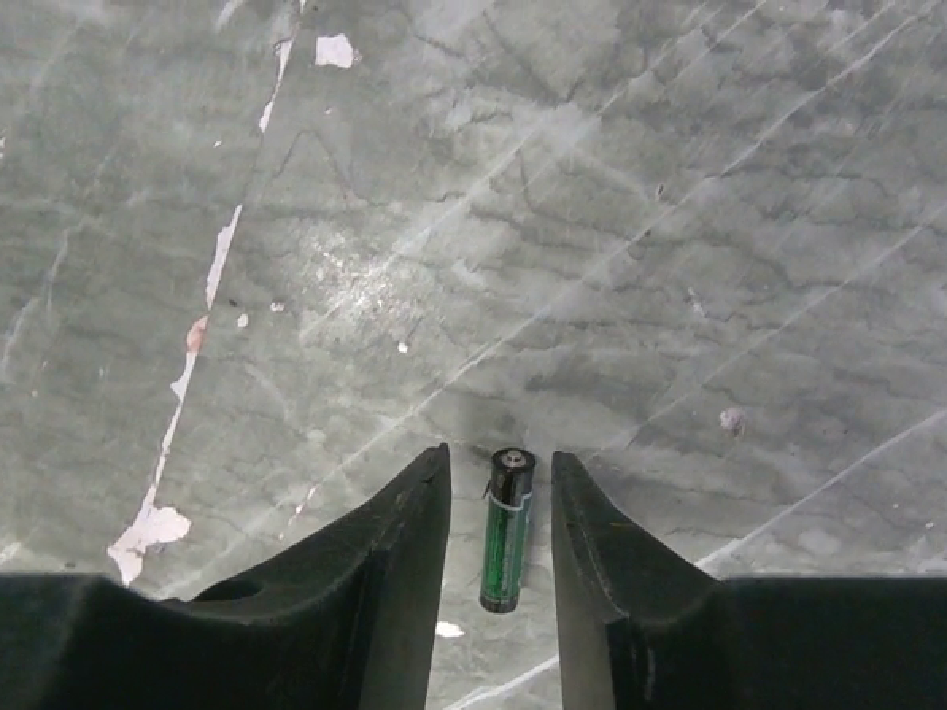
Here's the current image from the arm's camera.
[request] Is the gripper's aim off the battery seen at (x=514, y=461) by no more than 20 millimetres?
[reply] yes
